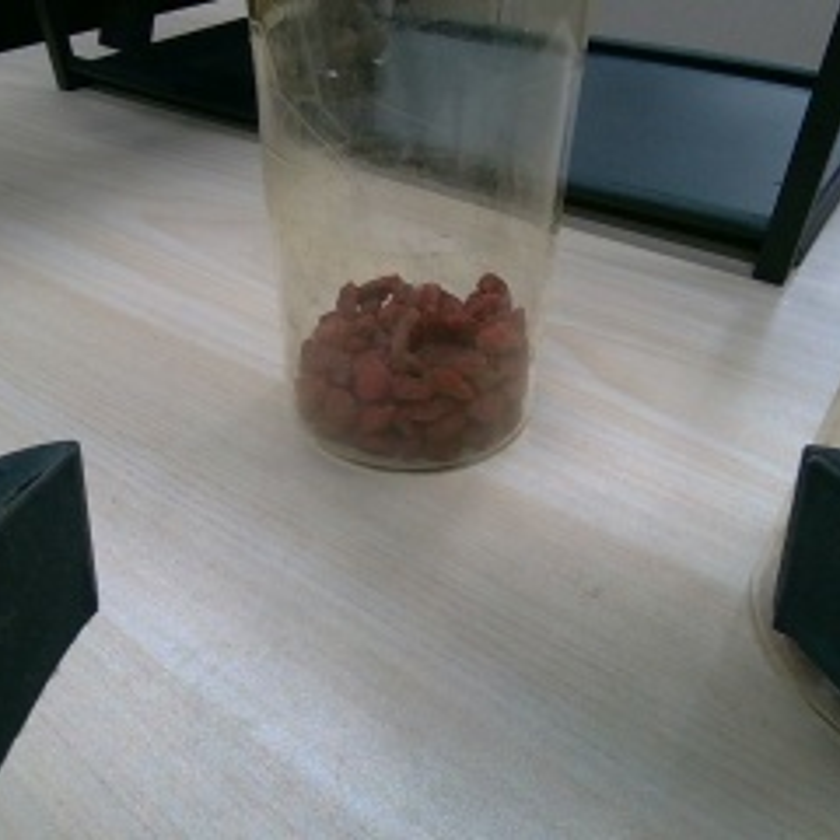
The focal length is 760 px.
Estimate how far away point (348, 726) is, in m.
0.14
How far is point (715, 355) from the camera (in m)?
0.22
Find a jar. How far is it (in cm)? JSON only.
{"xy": [418, 96], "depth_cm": 13.4}
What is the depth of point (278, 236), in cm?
16.6
